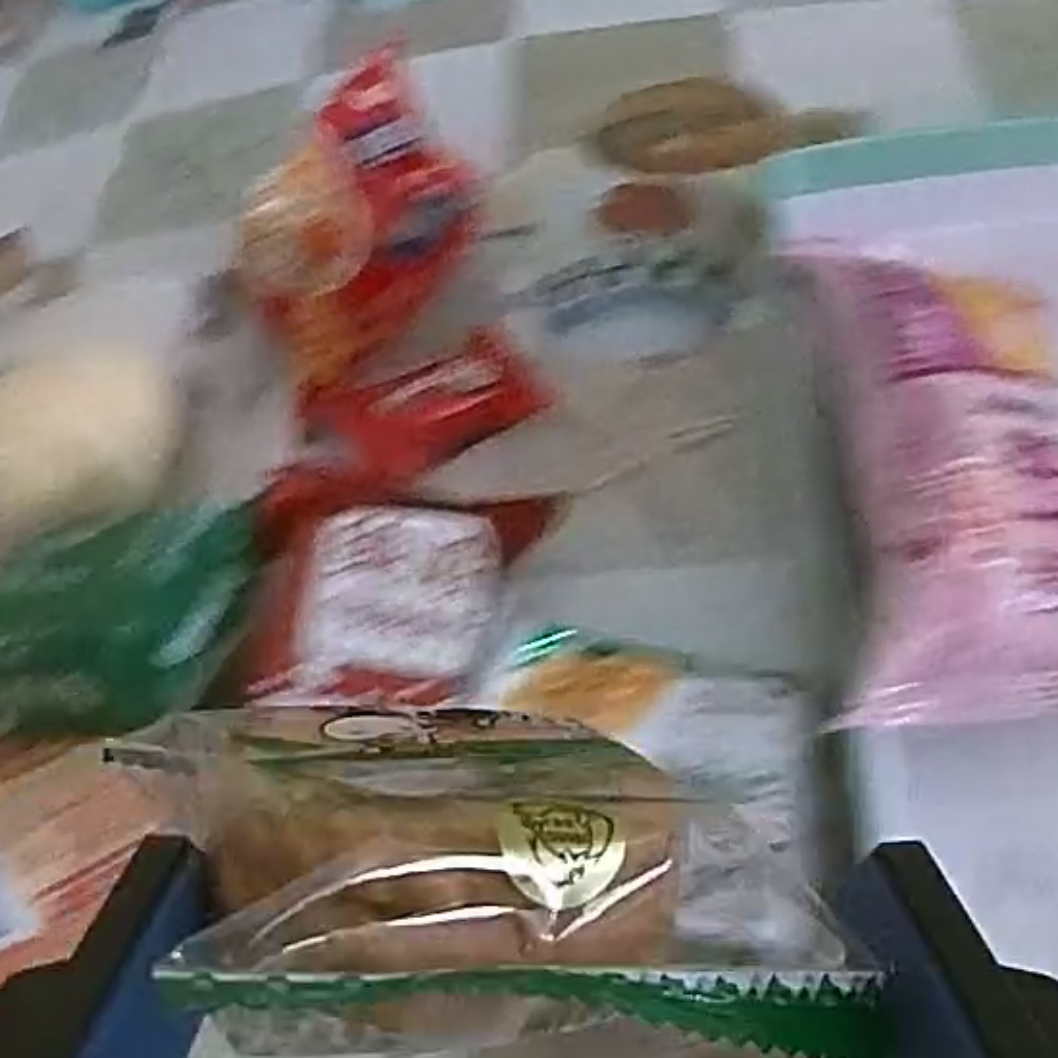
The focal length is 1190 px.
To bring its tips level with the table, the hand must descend 91mm.
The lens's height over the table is 219mm.
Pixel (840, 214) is 16mm above the table.
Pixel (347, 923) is 123mm above the table.
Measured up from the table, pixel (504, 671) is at 22mm.
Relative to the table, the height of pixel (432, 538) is 25mm.
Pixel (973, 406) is 43mm above the table.
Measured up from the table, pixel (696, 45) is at 0mm.
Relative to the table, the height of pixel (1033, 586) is 38mm.
